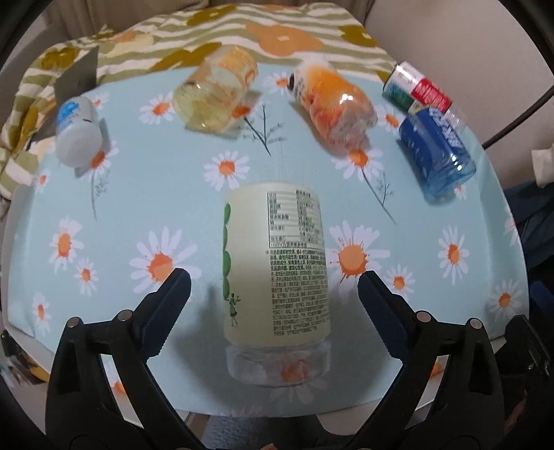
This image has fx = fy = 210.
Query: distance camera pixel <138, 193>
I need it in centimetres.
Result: Approximately 16.8 cm.
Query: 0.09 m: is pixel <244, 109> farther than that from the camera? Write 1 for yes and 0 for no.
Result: 1
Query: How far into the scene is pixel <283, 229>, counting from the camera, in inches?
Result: Its depth is about 4.0 in.
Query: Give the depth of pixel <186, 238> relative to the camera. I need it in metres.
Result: Looks like 0.159 m.
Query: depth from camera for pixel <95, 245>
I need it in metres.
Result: Its depth is about 0.146 m.
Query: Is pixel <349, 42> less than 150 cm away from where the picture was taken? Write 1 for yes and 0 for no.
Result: 1
